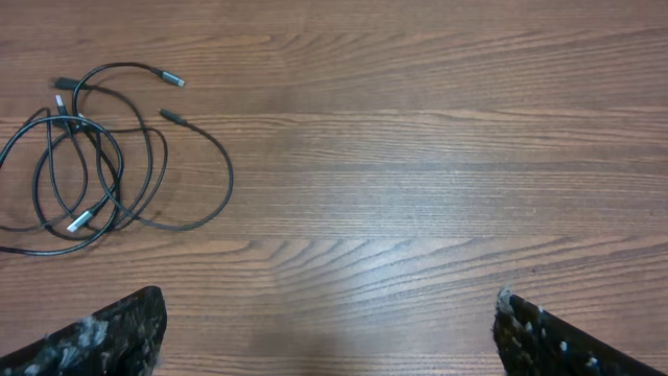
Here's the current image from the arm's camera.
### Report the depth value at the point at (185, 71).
45.4 centimetres.

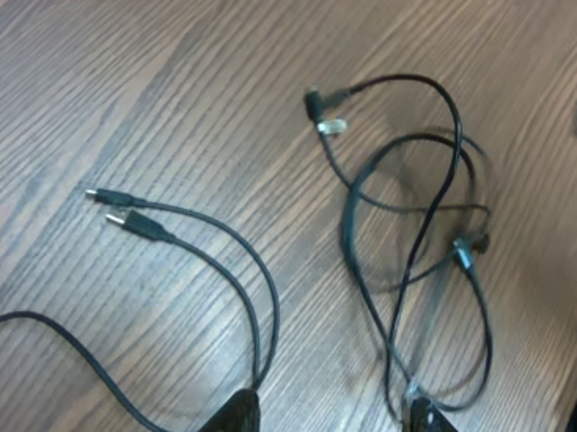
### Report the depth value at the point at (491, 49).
51.1 centimetres.

